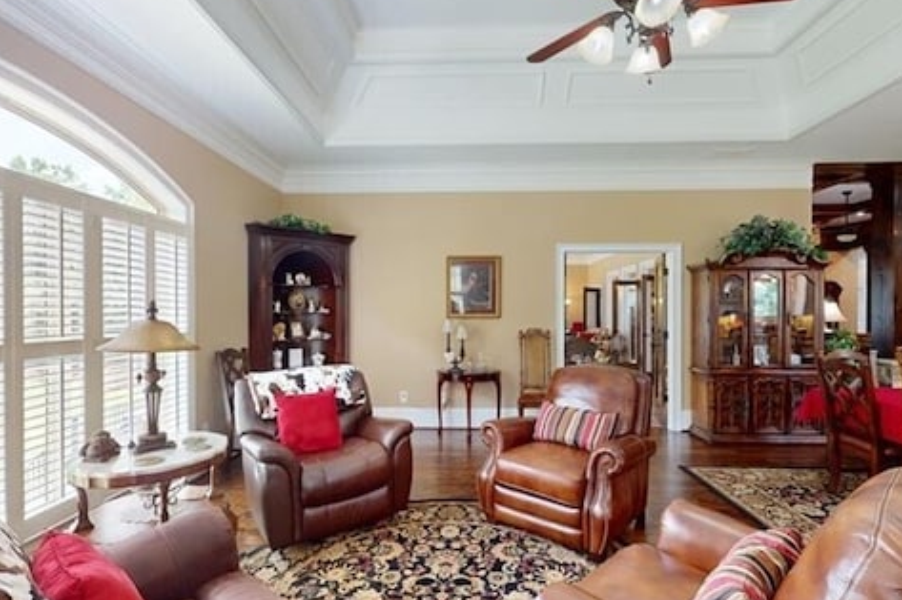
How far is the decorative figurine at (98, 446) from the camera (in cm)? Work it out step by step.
Edges: (80, 448), (121, 448)
Physical span ≈ 19.9 cm
Span in pixels = 121 - 80 = 41 px
Focal length ≈ 520 px
Distance from the camera = focal length · physical span / span in pixels = 520 · 19.9 / 41 = 252.4 cm
